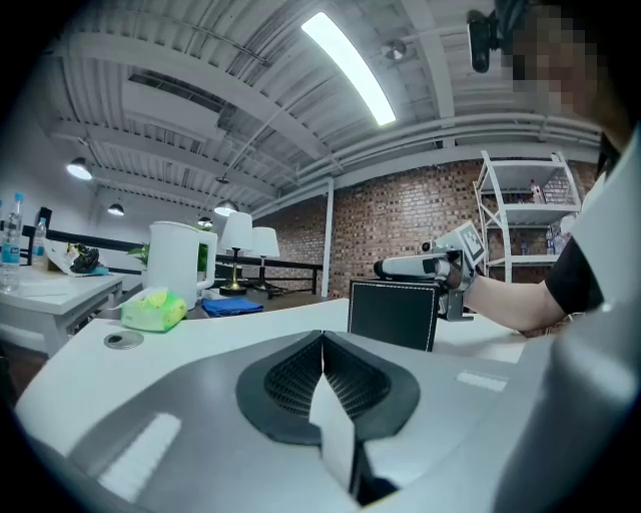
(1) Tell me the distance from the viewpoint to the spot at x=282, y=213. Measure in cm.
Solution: 366 cm or so.
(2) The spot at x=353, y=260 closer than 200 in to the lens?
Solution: Yes.
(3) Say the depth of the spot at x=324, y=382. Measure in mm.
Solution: Estimated at 153 mm.
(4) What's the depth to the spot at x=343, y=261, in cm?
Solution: About 231 cm from the camera.
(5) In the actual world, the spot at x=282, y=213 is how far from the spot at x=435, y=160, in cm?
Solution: About 328 cm.
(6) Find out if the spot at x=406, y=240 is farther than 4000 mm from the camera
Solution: No.
